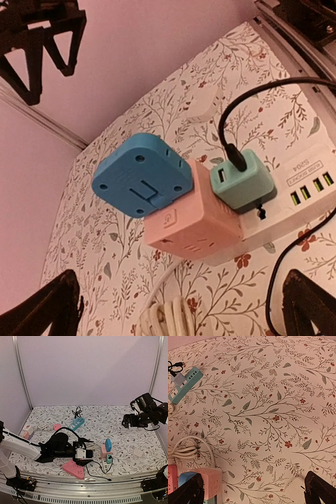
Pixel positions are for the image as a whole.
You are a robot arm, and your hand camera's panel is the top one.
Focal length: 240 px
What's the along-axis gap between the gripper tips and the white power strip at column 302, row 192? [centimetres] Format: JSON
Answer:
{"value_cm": 8.7}
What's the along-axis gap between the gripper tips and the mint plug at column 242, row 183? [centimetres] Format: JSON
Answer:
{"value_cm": 8.6}
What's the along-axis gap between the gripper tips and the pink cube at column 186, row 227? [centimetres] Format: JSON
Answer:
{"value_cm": 6.6}
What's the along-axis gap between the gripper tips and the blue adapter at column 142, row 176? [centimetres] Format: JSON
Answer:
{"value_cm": 7.8}
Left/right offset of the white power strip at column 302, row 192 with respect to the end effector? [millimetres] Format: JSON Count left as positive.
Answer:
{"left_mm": -97}
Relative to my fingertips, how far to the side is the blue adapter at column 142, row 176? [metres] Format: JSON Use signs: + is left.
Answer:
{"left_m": 0.026}
